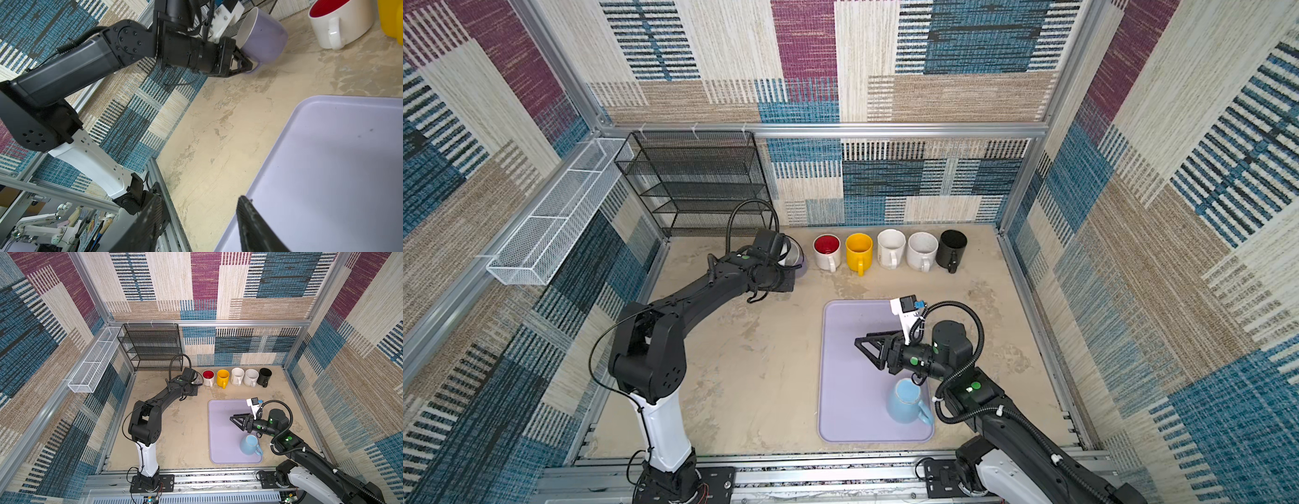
If you want to line up with the lavender mug near x=265, y=35, is it a left or a right move?
right

Along the gripper's pointing direction, would the lavender mug near x=265, y=35 lie beyond a 0.66 m advance? Return a boolean.
false

